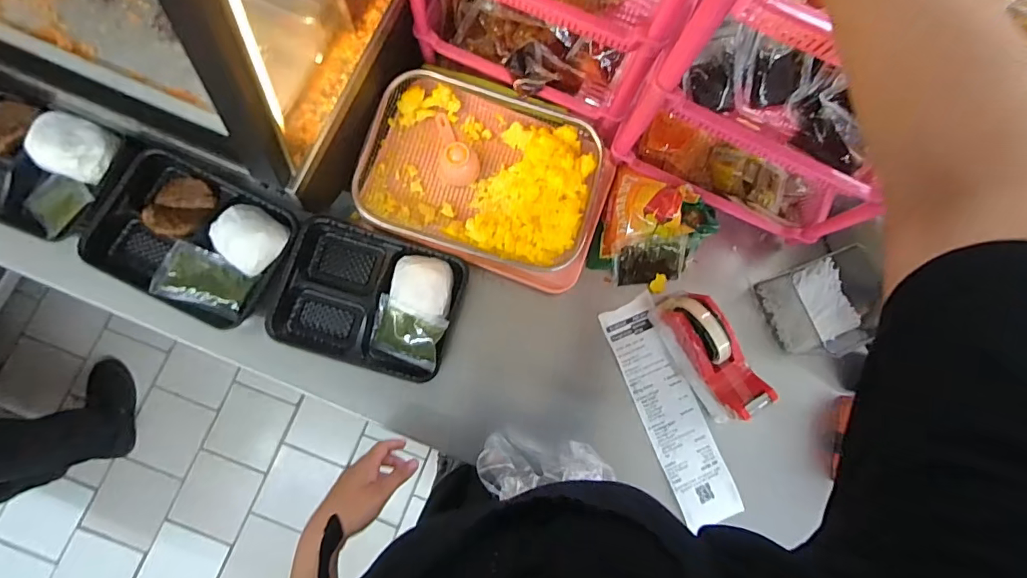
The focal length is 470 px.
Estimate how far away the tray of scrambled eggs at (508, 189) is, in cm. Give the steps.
Opposite edges: (370, 132), (590, 205)
Actual size ≈ 30.3 cm
Size in pixels = sqrt((590 - 370)^2 + (205 - 132)^2) = 232 px
Distance from the camera = focal length * actual size / size in pixels = 470 * 30.3 / 232 = 61.4 cm
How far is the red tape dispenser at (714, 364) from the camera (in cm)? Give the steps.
Opposite edges: (669, 293), (752, 417)
Actual size ≈ 18.3 cm
Size in pixels = sqrt((752 - 669)^2 + (417 - 293)^2) = 149 px
Distance from the camera = focal length * actual size / size in pixels = 470 * 18.3 / 149 = 57.7 cm
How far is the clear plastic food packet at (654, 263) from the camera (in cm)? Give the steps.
Opposite edges: (613, 262), (687, 256)
Actual size ≈ 9.7 cm
Size in pixels = sqrt((687 - 613)^2 + (262 - 256)^2) = 74 px
Distance from the camera = focal length * actual size / size in pixels = 470 * 9.7 / 74 = 61.6 cm
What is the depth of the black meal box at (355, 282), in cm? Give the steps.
Opposite edges: (283, 269), (452, 325)
Actual size ≈ 21.9 cm
Size in pixels = sqrt((452 - 283)^2 + (325 - 269)^2) = 178 px
Distance from the camera = focal length * actual size / size in pixels = 470 * 21.9 / 178 = 57.8 cm
